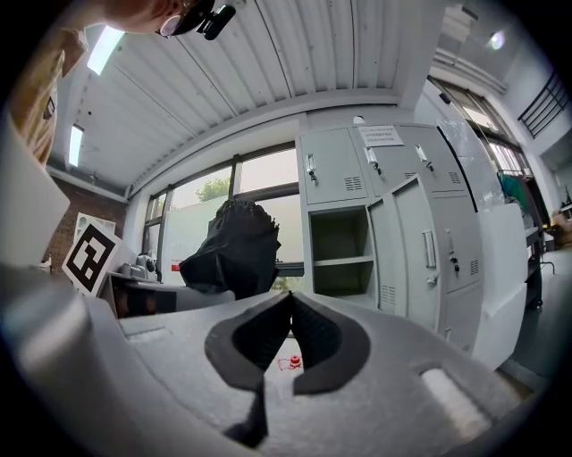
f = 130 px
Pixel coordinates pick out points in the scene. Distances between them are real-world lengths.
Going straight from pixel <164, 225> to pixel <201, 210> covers 1.097 m.
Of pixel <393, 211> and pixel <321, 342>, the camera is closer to pixel <321, 342>.
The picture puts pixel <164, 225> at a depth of 2.087 m.
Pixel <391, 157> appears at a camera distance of 0.511 m.
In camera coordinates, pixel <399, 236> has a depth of 0.342 m.
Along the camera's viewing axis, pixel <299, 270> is 1.244 m out.
